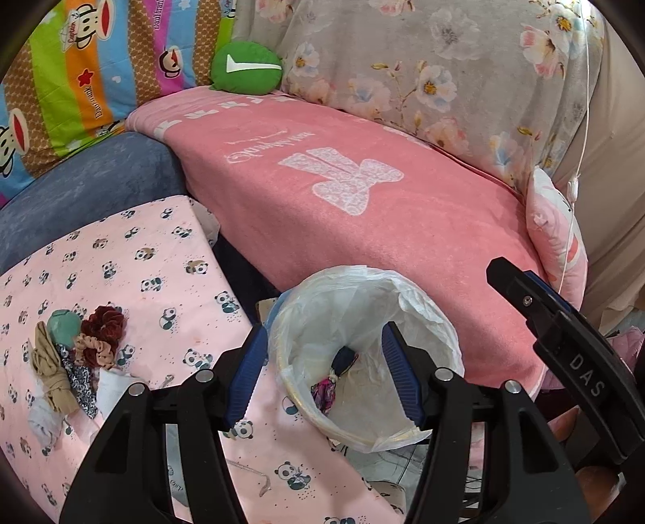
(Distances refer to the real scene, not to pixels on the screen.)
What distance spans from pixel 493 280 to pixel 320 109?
3.281ft

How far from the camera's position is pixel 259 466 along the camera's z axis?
0.601 feet

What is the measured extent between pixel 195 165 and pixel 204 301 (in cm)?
42.0

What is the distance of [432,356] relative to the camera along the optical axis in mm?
335

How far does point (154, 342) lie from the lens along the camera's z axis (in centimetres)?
24.4

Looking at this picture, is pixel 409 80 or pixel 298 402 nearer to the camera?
pixel 298 402

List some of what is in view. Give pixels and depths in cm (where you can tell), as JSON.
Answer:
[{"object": "pink towel", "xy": [363, 194], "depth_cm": 47.6}, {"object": "clear plastic bag", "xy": [427, 319]}, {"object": "pink panda-print cover", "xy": [133, 258], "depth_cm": 31.3}, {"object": "green check-mark cushion", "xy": [246, 67], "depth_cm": 84.3}]

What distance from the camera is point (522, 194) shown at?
0.695 m

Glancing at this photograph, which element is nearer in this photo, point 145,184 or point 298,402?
point 298,402

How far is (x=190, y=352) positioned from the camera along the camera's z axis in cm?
25.0

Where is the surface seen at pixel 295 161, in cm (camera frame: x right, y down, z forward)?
(-6.1, -22.0, 51.1)

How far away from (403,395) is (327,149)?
611mm

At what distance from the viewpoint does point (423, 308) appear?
34.7cm

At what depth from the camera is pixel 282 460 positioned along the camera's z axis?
193 mm

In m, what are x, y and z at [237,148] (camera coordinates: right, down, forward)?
(-0.198, -0.260, 0.505)

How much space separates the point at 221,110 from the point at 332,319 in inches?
30.27

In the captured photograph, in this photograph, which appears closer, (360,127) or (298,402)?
(298,402)

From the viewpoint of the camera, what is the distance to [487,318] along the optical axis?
0.338m
